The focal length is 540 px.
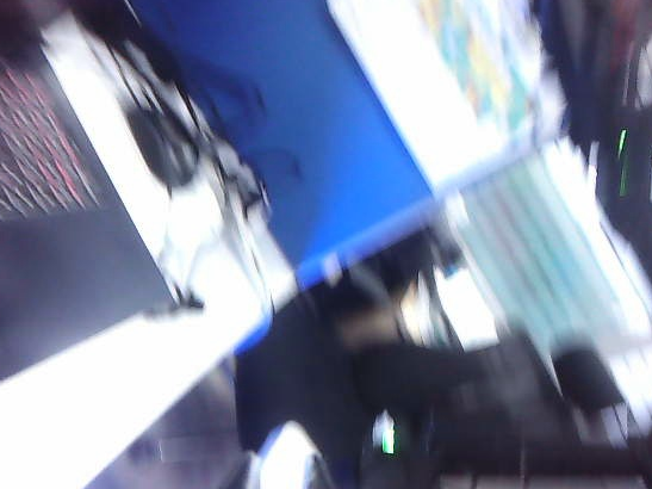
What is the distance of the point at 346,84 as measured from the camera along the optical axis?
69.2 centimetres

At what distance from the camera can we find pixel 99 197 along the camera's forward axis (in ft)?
1.324

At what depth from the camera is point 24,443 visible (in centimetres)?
31.3

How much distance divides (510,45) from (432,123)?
12.6 cm

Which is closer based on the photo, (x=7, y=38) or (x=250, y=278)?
(x=7, y=38)

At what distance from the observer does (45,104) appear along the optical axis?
1.306 feet

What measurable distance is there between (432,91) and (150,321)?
1.432 feet

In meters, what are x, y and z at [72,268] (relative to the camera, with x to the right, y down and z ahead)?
(-0.162, 0.016, 0.349)

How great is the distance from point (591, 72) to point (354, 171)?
373 mm

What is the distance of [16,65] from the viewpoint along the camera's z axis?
39.1 centimetres

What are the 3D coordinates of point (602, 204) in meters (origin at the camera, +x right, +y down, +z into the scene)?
(0.221, -0.032, 0.431)

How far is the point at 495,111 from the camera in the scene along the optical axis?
67.2 centimetres

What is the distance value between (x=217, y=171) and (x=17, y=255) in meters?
0.317

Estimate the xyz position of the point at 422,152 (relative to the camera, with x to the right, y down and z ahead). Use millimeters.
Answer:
(125, -120, 698)

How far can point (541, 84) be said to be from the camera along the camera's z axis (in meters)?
0.656

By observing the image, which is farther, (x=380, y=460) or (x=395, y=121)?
(x=395, y=121)

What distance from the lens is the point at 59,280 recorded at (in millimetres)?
336

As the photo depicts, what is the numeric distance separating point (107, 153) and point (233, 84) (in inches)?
11.93

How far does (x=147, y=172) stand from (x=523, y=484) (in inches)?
17.47

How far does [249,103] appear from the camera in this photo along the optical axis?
0.725 m

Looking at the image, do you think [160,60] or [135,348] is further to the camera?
[160,60]
